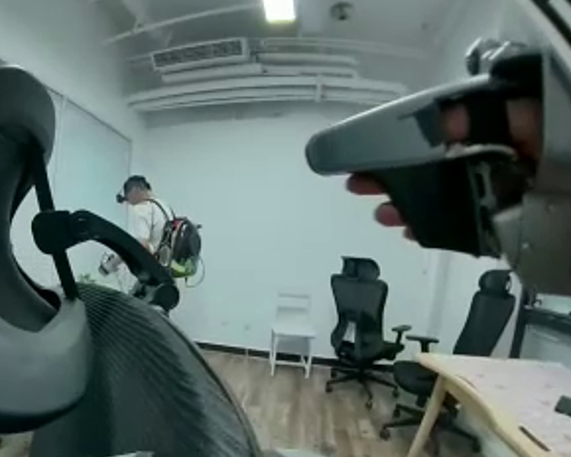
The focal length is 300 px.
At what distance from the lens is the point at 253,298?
293.5cm

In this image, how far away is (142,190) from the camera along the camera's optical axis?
2024mm

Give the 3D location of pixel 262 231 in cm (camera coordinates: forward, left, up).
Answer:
(299.2, 21.8, -2.5)

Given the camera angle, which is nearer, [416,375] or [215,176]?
[416,375]

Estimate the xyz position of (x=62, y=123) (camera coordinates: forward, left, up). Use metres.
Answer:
(1.923, 1.634, 0.924)

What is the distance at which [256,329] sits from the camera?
2.91 metres

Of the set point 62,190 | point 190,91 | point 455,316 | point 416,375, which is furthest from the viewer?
point 190,91

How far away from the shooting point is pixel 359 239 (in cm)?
297.5

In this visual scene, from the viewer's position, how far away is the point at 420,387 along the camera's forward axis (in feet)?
4.98

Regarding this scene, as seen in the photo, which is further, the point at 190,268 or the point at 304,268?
the point at 304,268

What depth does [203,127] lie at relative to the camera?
3099 mm

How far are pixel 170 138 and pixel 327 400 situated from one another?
116.33 inches

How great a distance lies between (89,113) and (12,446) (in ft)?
8.46

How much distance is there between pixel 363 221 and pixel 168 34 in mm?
2543

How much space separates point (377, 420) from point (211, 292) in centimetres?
194.1

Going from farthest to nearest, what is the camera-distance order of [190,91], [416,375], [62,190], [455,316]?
[190,91]
[455,316]
[62,190]
[416,375]

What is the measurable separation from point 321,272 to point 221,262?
39.41 inches

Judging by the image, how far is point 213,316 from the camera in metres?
2.92

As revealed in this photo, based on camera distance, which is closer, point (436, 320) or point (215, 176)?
point (436, 320)

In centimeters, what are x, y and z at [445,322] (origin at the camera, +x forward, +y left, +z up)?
(242.8, -139.5, -71.9)

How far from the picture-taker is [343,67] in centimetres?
271.8

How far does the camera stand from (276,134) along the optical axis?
10.090 ft

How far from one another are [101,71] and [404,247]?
3224 millimetres
